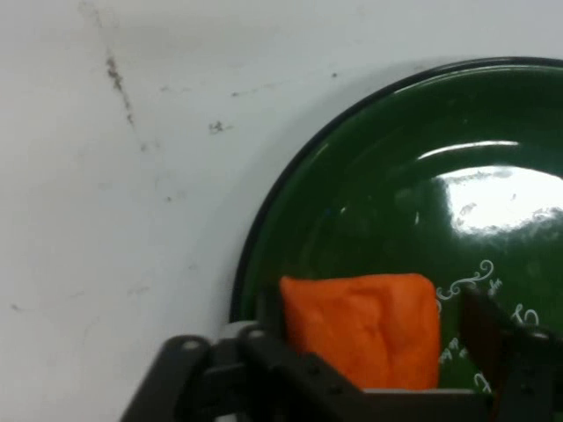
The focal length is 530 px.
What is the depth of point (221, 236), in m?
0.24
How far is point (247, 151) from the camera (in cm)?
25.2
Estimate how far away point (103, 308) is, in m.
0.24
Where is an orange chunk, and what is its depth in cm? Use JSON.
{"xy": [360, 329], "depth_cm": 16.6}
